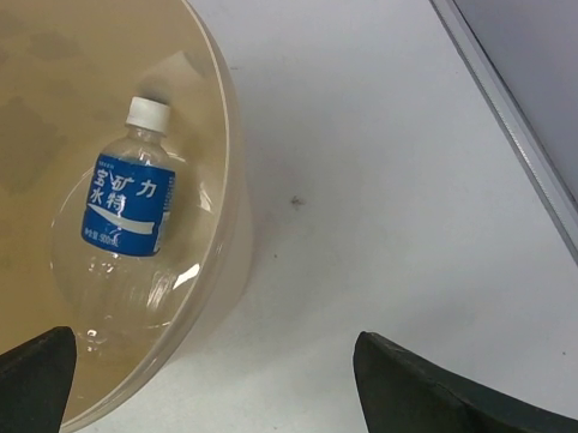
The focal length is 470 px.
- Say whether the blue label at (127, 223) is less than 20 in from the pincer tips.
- yep
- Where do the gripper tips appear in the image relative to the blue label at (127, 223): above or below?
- below
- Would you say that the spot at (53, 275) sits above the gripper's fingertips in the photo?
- yep
